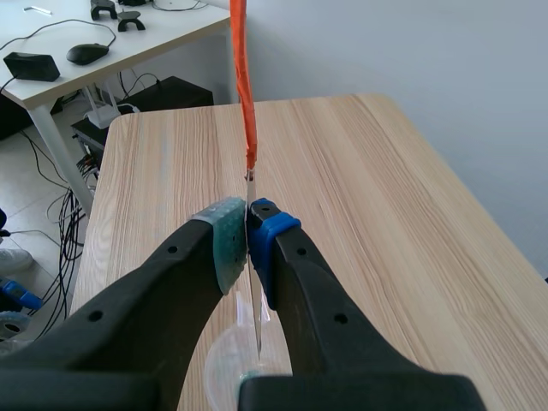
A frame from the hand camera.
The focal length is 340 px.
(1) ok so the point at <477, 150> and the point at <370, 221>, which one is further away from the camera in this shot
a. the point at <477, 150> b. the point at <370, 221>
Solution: a
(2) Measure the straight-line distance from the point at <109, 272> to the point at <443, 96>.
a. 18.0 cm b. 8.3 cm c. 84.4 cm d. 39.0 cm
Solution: c
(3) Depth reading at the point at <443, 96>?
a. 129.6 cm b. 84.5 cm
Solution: b
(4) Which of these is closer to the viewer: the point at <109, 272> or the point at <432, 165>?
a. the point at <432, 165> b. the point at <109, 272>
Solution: b
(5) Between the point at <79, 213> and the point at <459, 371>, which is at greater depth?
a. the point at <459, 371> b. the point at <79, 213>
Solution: b
